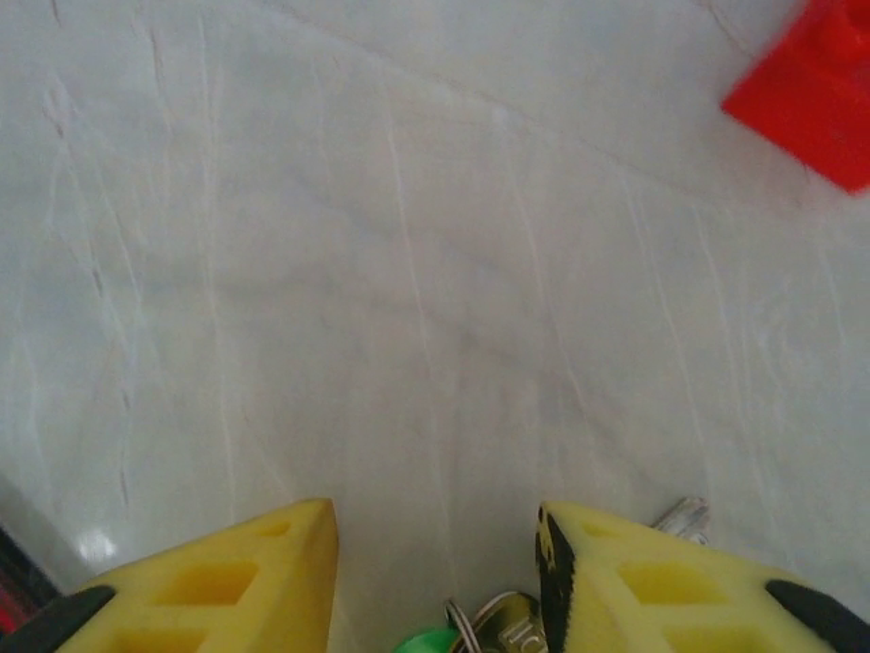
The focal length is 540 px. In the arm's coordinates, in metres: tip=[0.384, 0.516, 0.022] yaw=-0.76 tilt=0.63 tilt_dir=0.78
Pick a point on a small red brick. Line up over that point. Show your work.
Small red brick: at (809, 89)
Spot straight below the gripper: (437, 529)
Error right in the picture: about 0.062 m
Error up in the picture: about 0.073 m
Picture right, in the arm's axes = (cos(yaw), sin(yaw)) = (cos(-0.76), sin(-0.76)) = (0.725, -0.689)
Picture up, in the arm's axes = (-sin(yaw), cos(yaw)) = (0.689, 0.725)
Move = error right * picture right + error up * picture up = 0.062 * (0.725, -0.689) + 0.073 * (0.689, 0.725) = (0.095, 0.010) m
New position = tip + move = (0.384, 0.516) + (0.095, 0.010) = (0.479, 0.526) m
Length of the move = sqrt(0.095^2 + 0.010^2) = 0.096 m
Already lined up (within 0.02 m)? 0.096 >= 0.02, so no
